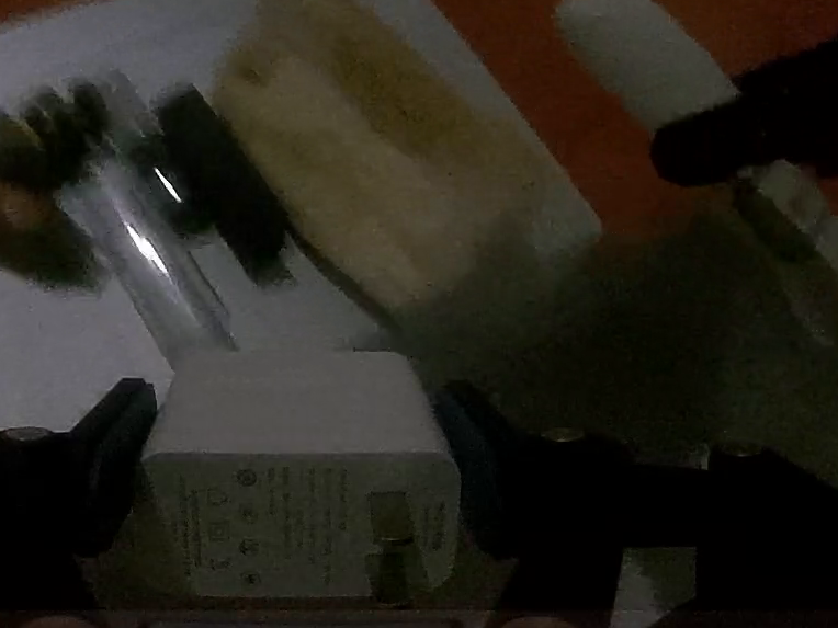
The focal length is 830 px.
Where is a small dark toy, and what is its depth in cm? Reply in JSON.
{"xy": [45, 128], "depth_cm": 37.2}
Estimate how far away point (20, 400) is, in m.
0.33
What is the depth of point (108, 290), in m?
0.36
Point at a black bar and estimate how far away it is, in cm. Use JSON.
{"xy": [224, 179], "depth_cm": 37.0}
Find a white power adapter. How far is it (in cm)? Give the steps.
Position in the image: (301, 476)
Endpoints: (147, 476), (459, 476)
Apparent size = 459 − 147 = 312 px
Real size ≈ 4.4 cm
Distance = focal length × real size / apparent size = 830 × 4.4 / 312 = 11.7 cm
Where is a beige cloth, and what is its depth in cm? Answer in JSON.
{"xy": [372, 146], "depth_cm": 35.4}
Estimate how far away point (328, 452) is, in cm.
11.1
